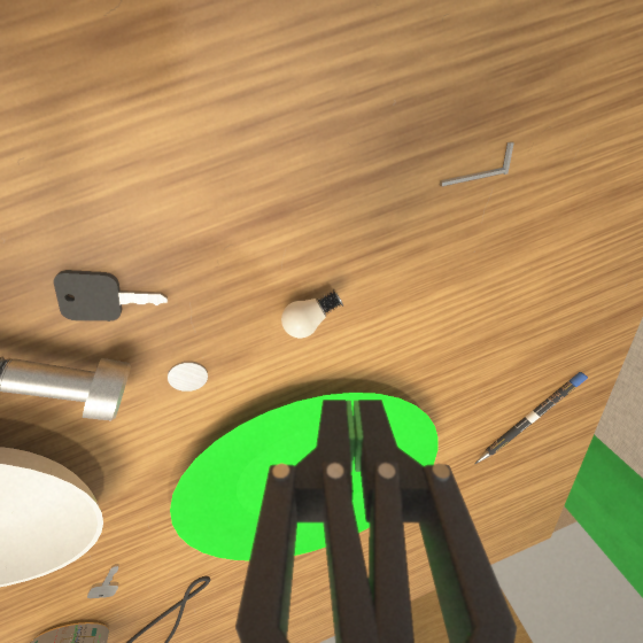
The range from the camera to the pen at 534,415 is 0.338 meters.
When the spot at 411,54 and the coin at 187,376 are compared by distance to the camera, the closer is the spot at 411,54.
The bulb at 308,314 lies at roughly 0.183 meters from the camera.
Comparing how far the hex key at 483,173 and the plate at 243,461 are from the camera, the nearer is the hex key.
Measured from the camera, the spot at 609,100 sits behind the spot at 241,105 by 0.042 meters.
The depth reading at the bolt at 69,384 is 0.164 meters.
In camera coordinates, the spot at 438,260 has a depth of 0.208 meters.
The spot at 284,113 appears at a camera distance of 0.144 meters.
